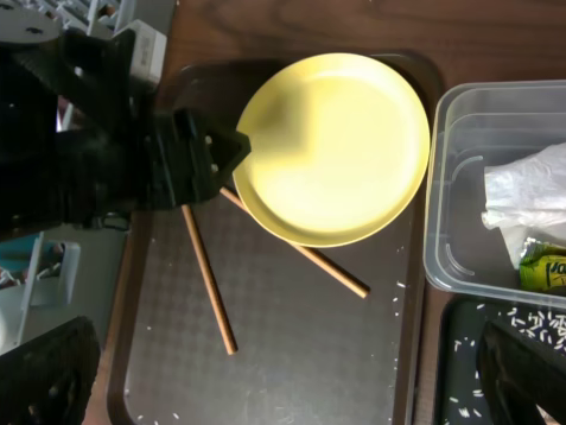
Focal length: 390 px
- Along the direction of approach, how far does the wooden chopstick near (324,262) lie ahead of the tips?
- 23.1 cm
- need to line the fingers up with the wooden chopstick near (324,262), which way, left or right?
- right
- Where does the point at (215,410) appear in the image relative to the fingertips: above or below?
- below
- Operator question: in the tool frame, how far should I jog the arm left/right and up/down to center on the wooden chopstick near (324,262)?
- 3.7 cm to the right, 11.8 cm down
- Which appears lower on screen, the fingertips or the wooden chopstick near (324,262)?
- the fingertips
